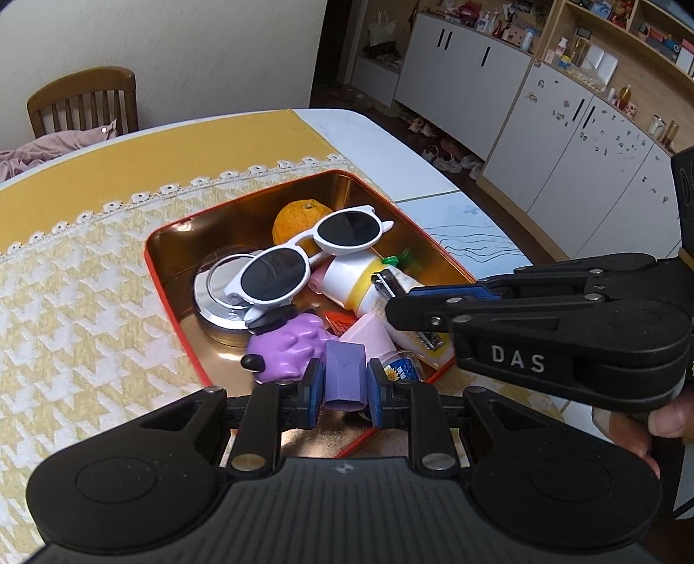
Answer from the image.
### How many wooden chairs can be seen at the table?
There is one wooden chair.

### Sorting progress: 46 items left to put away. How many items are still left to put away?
There are 46 items left to put away.

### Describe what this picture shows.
A black gripper holds a small purple block over a red-rimmed metal tray of assorted items on a table with a yellow-and-white patterned cloth.

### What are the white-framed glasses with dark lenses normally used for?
They are used to shield the eyes from bright sunlight.

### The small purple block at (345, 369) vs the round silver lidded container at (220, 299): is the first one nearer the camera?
yes

